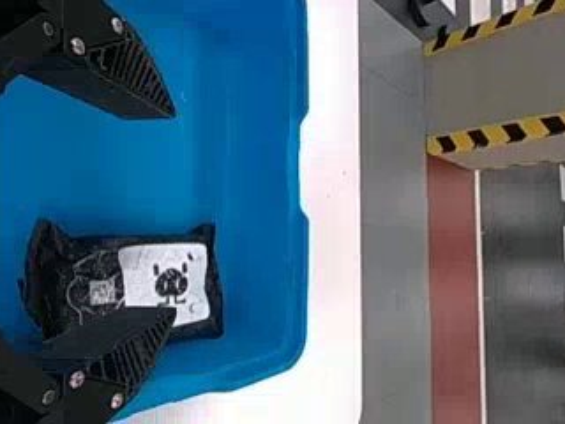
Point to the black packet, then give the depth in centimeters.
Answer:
(78,265), 23.2 centimeters

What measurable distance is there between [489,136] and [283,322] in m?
2.158

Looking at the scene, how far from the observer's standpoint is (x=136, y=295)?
246mm

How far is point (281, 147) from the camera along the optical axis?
0.318 meters

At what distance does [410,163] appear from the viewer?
214.9 cm

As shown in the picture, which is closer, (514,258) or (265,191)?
(265,191)

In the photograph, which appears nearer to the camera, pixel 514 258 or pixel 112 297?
pixel 112 297

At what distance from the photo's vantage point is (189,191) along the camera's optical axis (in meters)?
0.321

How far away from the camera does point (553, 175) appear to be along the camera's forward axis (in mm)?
5126

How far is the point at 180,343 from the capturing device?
28.1cm

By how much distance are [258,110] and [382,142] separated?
1.722 metres

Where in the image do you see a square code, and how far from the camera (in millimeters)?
(103, 292), 234 millimeters

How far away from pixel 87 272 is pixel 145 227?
6.5 cm

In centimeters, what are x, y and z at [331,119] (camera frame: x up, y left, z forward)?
(11.3, -6.0, 46.5)

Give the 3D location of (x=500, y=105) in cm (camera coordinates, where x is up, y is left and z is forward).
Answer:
(57.9, -117.8, 198.3)

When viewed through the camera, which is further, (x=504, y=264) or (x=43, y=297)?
(x=504, y=264)

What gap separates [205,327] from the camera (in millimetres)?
288

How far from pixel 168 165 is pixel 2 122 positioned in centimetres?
10.7

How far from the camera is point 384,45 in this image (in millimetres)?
2035
